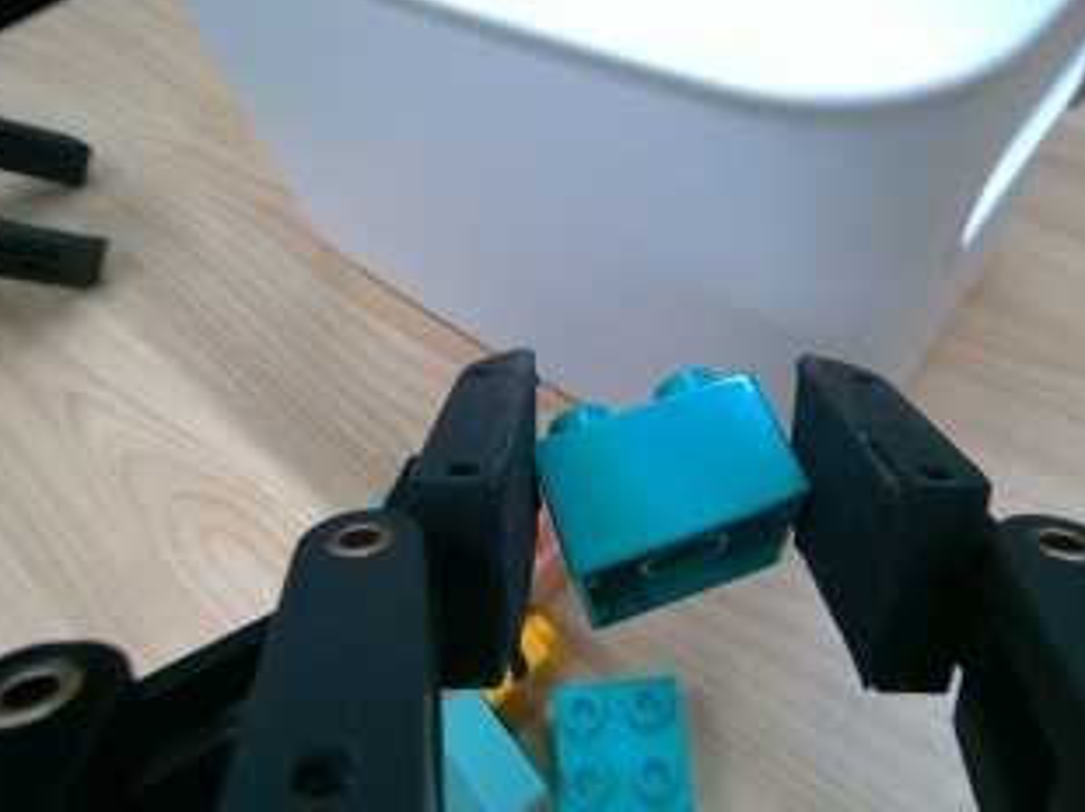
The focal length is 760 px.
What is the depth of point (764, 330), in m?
0.17
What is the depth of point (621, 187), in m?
0.15
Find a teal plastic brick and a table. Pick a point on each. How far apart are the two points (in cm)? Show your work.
Teal plastic brick: at (670, 488), depth ≈ 9.3 cm
Table: at (127, 428), depth ≈ 28.2 cm
Difference in the image plane ≈ 18.6 cm
Depth difference = 28.2 - 9.3 = 18.9 cm
Straight-line distance = sqrt(difference in the image plane^2 + depth difference^2) = sqrt(18.6^2 + 18.9^2) = 26.5 cm
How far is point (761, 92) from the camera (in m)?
0.12
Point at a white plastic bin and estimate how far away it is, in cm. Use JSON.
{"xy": [652, 183], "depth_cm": 14.6}
